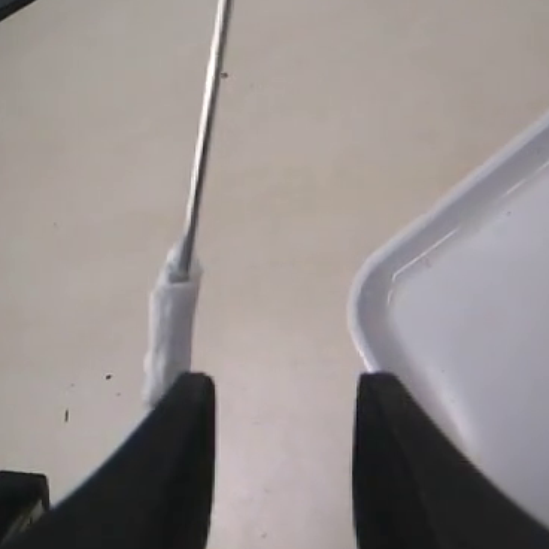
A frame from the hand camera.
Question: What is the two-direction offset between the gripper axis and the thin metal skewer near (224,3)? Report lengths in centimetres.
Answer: 4 cm left and 4 cm up

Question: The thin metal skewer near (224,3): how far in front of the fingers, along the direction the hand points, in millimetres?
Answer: About 436 mm

